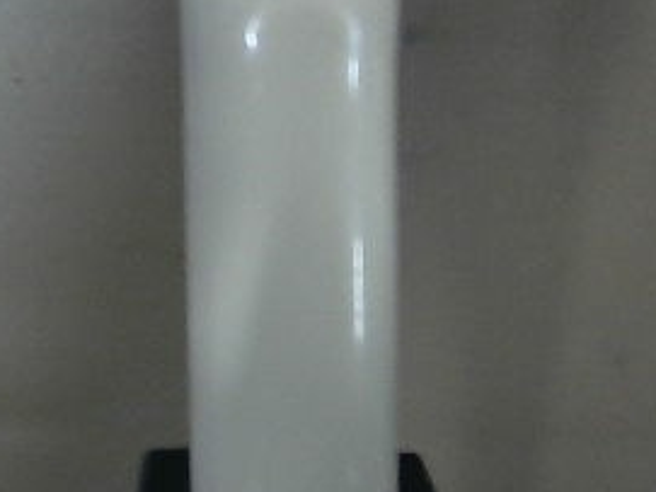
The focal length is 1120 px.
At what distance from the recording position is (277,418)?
0.130 m

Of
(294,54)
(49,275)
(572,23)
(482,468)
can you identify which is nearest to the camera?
(294,54)

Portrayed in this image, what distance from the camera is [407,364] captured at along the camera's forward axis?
0.388 metres

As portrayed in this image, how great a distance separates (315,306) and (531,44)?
0.228 m

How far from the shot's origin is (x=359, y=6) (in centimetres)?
12.6

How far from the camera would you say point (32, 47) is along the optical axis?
0.327m

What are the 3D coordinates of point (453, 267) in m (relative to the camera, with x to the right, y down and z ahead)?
(0.040, 0.007, 0.371)

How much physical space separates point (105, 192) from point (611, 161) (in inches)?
6.23

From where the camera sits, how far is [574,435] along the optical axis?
0.405m

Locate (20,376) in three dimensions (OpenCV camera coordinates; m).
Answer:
(-0.105, 0.045, 0.382)

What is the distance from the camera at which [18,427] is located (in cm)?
39.1

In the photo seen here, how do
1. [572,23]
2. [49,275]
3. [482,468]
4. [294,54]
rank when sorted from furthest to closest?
[482,468]
[49,275]
[572,23]
[294,54]

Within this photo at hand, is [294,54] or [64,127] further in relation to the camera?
[64,127]

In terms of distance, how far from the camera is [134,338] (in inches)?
14.84

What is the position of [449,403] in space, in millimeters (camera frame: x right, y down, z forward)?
(40, 53, 396)

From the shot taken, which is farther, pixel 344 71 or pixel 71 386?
pixel 71 386

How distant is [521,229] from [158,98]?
0.123 metres

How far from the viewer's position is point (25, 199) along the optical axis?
35.1 centimetres

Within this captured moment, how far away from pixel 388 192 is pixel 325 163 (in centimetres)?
1.1

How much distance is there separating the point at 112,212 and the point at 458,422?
0.140 metres

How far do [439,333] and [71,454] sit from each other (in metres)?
0.135

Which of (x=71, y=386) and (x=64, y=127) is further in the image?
(x=71, y=386)

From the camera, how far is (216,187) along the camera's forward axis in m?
0.128
